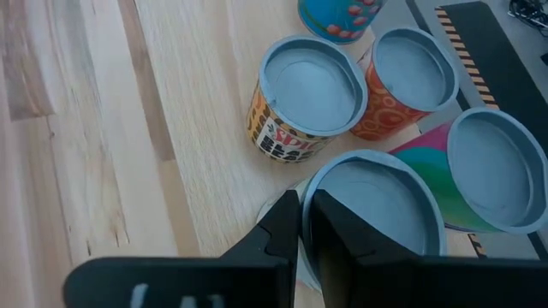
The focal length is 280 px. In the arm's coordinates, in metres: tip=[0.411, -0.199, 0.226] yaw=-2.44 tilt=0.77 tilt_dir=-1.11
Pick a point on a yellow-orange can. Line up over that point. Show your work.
Yellow-orange can: at (309, 97)
Going straight down, the gripper lands at: (240, 246)
Gap right in the image ≈ 0.013 m
Gap up in the image ≈ 0.066 m
Image right, in the arm's axes = (cos(yaw), sin(yaw)) = (cos(-2.44), sin(-2.44)) = (-0.764, -0.645)
Image up, in the arm's axes = (-sin(yaw), cos(yaw)) = (0.645, -0.764)
Move = gap right × image right + gap up × image up = 0.013 × (-0.764, -0.645) + 0.066 × (0.645, -0.764) = (0.033, -0.059) m
New position = tip + move = (0.411, -0.199) + (0.033, -0.059) = (0.444, -0.258) m
Distance to move = √(0.033² + (-0.059)²) = 0.068 m
Lined up before moving (within 0.02 m)? 0.068 ≥ 0.02, so no
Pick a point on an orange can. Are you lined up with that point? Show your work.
Orange can: at (407, 81)
Going straight down, the gripper lands at: (240, 246)
Gap right in the image ≈ 0.078 m
Gap up in the image ≈ 0.087 m
Image right, in the arm's axes = (cos(yaw), sin(yaw)) = (cos(-2.44), sin(-2.44)) = (-0.764, -0.645)
Image up, in the arm's axes = (-sin(yaw), cos(yaw)) = (0.645, -0.764)
Move = gap right × image right + gap up × image up = 0.078 × (-0.764, -0.645) + 0.087 × (0.645, -0.764) = (-0.003, -0.117) m
New position = tip + move = (0.411, -0.199) + (-0.003, -0.117) = (0.408, -0.316) m
Distance to move = √((-0.003)² + (-0.117)²) = 0.117 m
Lined up (within 0.02 m)? 0.117 ≥ 0.02, so no
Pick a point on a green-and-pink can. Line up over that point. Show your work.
Green-and-pink can: at (480, 175)
Going straight down, the gripper lands at: (240, 246)
Gap right in the image ≈ 0.089 m
Gap up in the image ≈ 0.019 m
Image right, in the arm's axes = (cos(yaw), sin(yaw)) = (cos(-2.44), sin(-2.44)) = (-0.764, -0.645)
Image up, in the arm's axes = (-sin(yaw), cos(yaw)) = (0.645, -0.764)
Move = gap right × image right + gap up × image up = 0.089 × (-0.764, -0.645) + 0.019 × (0.645, -0.764) = (-0.056, -0.072) m
New position = tip + move = (0.411, -0.199) + (-0.056, -0.072) = (0.355, -0.271) m
Distance to move = √((-0.056)² + (-0.072)²) = 0.091 m
Lined up before moving (within 0.02 m)? 0.091 ≥ 0.02, so no
